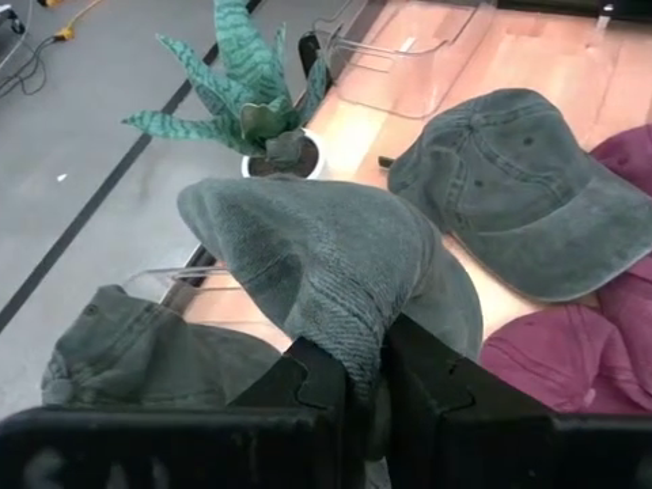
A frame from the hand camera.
depth reading for the spot at pixel (101, 151) (m) = 2.02
range the spot at pixel (109, 102) to the spot at pixel (10, 367) (m) = 1.36
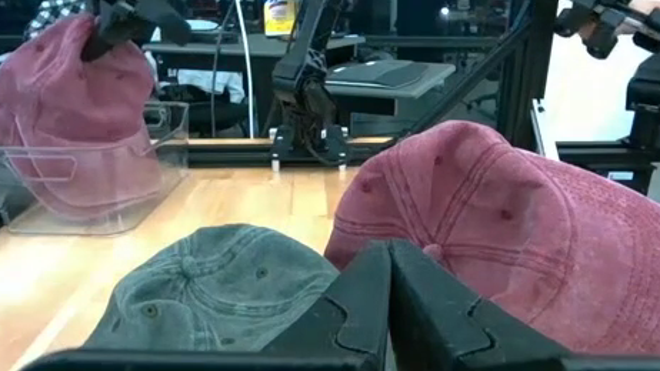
depth reading for the spot at pixel (290, 213) (m) = 0.60
range the spot at pixel (30, 287) to the spot at pixel (36, 123) (m) = 0.21
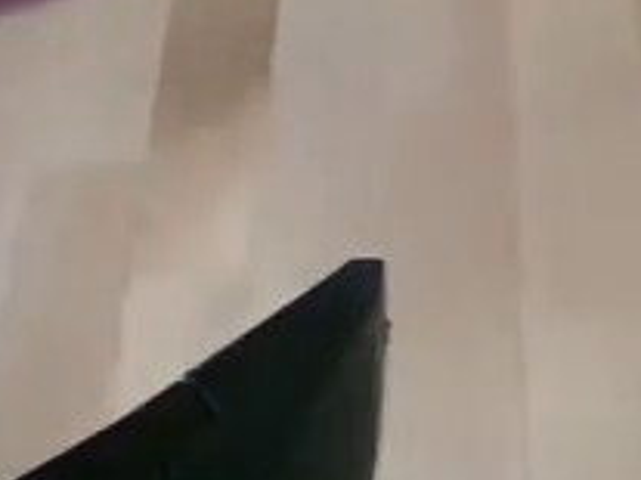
depth reading for the spot at pixel (531, 88) (m) = 0.35
range the spot at pixel (531, 88) to the spot at pixel (1, 277) (m) = 0.21
